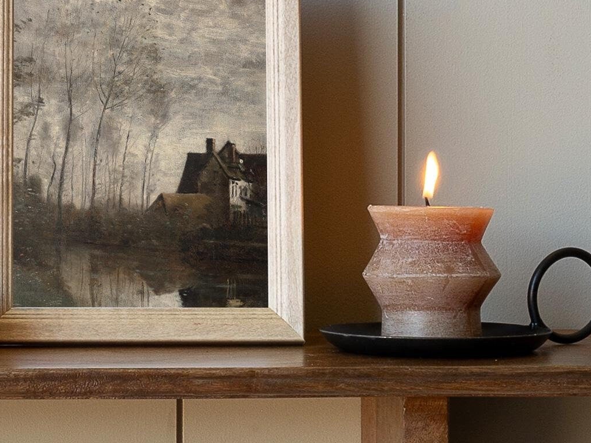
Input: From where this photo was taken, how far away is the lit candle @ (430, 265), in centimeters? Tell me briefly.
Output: In this image, the depth of the lit candle @ (430, 265) is roughly 99.2 centimetres.
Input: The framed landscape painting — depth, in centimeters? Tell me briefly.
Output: The camera sees the framed landscape painting at a depth of 106.9 centimetres.
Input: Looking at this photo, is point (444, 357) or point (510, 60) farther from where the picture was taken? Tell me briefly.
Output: Given point (444, 357) and point (510, 60), the farther one from the lens is point (510, 60).
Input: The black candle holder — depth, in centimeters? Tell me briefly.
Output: From where the picture was taken, the black candle holder is about 103.3 centimetres away.
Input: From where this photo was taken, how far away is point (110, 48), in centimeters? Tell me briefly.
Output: Seen from the camera, point (110, 48) lies at a depth of 107.4 centimetres.
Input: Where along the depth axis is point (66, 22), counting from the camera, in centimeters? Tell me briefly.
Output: Point (66, 22) appears at a camera distance of 107.2 centimetres.
